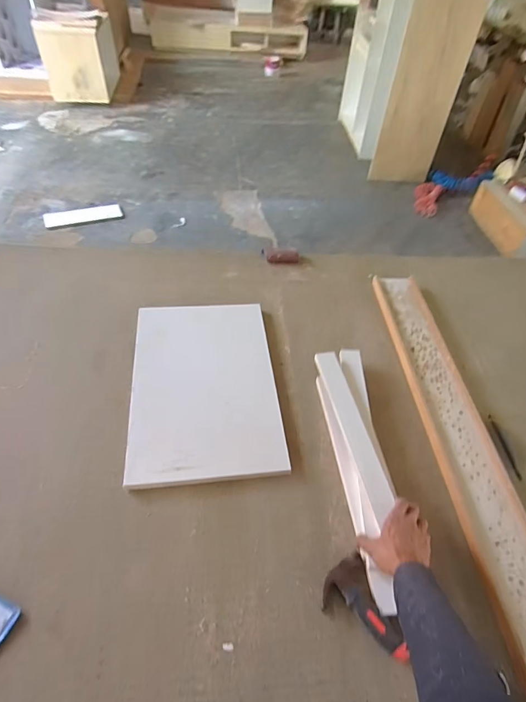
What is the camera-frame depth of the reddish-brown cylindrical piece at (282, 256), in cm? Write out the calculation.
Edges: (264, 256), (300, 256)
Physical size across the line of sight ≈ 10.8 cm
Size in pixels = 300 - 264 = 36 px
Focal length ≈ 400 px
Distance = focal length · physical size / size in pixels = 400 · 10.8 / 36 = 120.0 cm
